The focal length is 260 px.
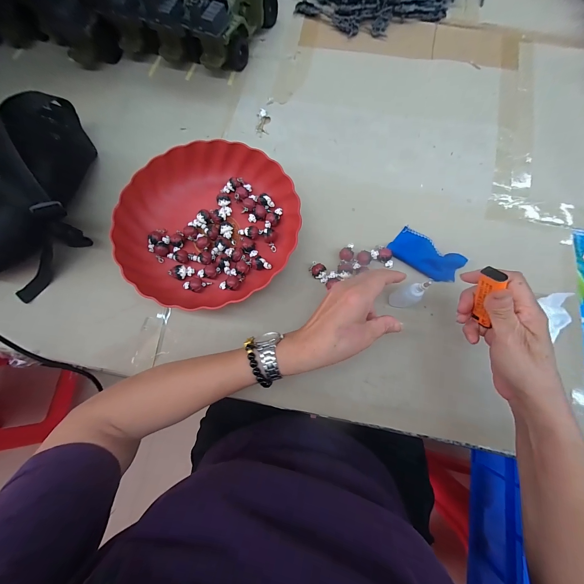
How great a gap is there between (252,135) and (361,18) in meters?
0.32

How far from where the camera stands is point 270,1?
0.48 meters

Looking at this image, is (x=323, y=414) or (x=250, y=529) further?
(x=323, y=414)

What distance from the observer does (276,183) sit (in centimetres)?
38.0

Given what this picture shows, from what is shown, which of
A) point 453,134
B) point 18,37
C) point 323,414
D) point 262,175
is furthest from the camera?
point 18,37

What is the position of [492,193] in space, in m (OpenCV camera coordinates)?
(0.313, -0.154, 0.410)

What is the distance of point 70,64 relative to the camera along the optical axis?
1.622 feet

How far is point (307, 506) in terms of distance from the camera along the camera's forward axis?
227mm

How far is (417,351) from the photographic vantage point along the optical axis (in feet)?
1.17

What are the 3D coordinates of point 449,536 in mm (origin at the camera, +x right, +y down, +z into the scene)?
(358, 554, 596)

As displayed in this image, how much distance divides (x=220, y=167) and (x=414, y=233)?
1.008 ft

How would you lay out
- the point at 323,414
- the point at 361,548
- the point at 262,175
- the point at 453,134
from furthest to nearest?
the point at 453,134 > the point at 262,175 > the point at 323,414 > the point at 361,548

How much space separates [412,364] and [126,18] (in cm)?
71.5

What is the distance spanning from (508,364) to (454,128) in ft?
1.30

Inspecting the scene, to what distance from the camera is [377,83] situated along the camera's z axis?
0.46m

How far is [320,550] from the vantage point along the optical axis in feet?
0.65

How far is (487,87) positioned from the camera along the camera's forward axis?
456mm

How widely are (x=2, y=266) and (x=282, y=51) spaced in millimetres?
582

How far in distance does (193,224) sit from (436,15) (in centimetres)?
61.2

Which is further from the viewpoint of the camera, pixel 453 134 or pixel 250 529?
pixel 453 134

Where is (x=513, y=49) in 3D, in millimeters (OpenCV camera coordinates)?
(403, -442, 478)

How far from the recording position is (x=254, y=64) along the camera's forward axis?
490 mm

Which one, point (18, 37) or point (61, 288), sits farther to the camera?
point (18, 37)
